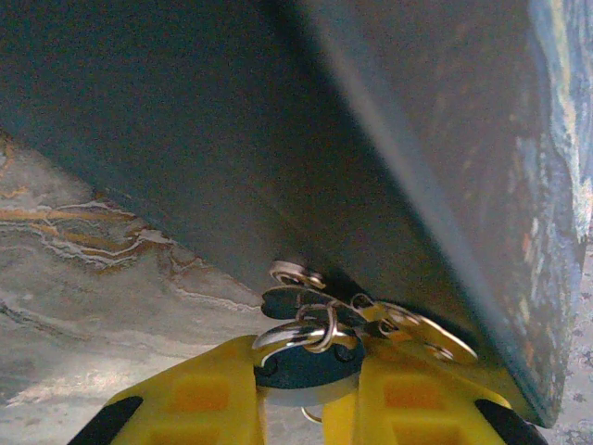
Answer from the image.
> Guess how far the padlock located at (306, 361) is from the lens. Round it.
About 3 inches
> What's the z-distance of pixel (192, 395) from the camera? Round it.
About 3 inches
> So how far away from us is pixel (58, 273) in this picture? Round it.
About 3 inches
> Identify whichever of pixel (158, 334) and pixel (31, 203) lies farther from the camera.
Pixel (158, 334)
> Tell me the distance from the camera to pixel (402, 395). Round it.
About 3 inches
> How far is pixel (237, 355) from me, looking through this camera? Round it.
About 3 inches
